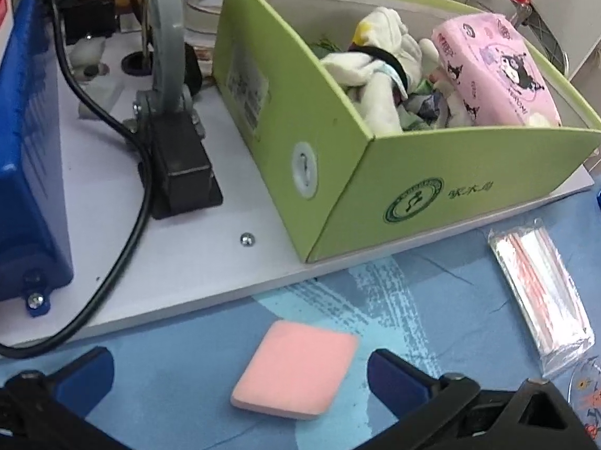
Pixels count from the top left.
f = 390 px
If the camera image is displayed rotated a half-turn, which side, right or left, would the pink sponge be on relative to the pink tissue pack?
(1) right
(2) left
1
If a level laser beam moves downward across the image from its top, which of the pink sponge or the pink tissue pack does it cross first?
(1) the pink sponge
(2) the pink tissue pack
2
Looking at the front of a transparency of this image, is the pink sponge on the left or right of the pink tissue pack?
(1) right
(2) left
2
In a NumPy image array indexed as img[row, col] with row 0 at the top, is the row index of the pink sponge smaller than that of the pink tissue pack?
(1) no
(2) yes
1
